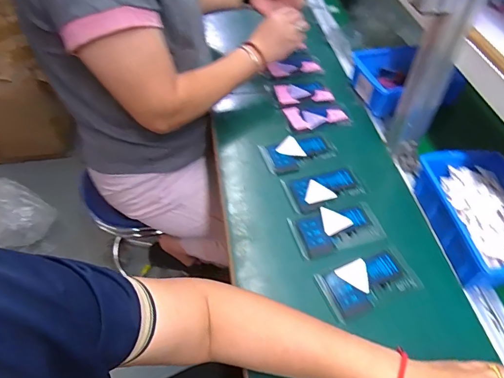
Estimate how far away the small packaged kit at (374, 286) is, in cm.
51.9
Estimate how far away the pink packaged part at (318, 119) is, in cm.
73.4
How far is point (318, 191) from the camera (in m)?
0.617
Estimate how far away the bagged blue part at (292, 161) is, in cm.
67.6
